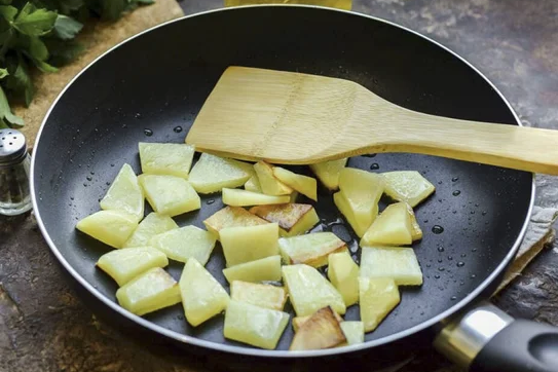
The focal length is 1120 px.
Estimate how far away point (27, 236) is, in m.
0.66
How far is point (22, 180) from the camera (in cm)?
66.5
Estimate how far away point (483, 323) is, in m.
0.54
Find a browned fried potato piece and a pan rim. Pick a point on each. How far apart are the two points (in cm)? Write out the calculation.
Browned fried potato piece: at (319, 332), depth ≈ 56.8 cm
Pan rim: at (251, 349), depth ≈ 53.5 cm
Gap across the image ≈ 3.3 cm
Depth gap = 56.8 - 53.5 = 3.3 cm
Straight-line distance = sqrt(gap across the image^2 + depth gap^2) = sqrt(3.3^2 + 3.3^2) = 4.7 cm
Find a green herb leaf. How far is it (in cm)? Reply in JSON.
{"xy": [34, 21], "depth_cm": 71.3}
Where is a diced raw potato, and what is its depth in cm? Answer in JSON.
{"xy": [131, 262], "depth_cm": 61.1}
